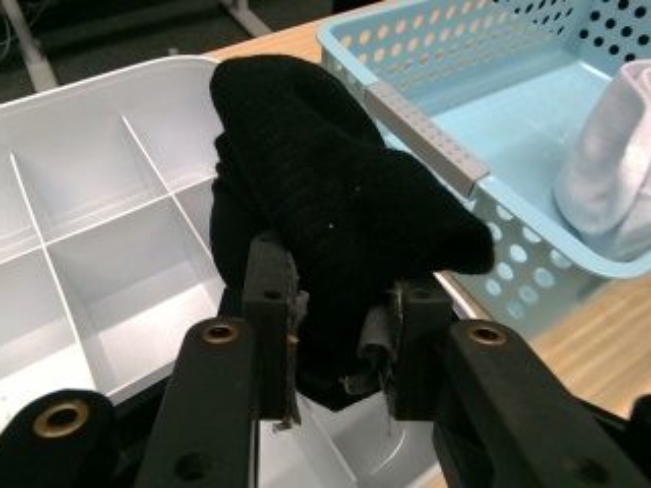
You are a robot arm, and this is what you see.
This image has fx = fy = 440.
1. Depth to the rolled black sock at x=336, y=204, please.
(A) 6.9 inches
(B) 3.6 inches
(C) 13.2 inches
(B)
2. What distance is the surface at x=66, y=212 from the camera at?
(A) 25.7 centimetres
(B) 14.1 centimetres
(A)
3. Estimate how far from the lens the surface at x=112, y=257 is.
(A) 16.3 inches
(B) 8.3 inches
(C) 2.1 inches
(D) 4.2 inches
(B)
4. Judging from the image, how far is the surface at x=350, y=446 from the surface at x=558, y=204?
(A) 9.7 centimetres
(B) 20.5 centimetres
(B)
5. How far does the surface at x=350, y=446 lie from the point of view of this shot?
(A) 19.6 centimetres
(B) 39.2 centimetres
(A)
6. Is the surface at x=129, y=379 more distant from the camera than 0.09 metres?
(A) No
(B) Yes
(B)
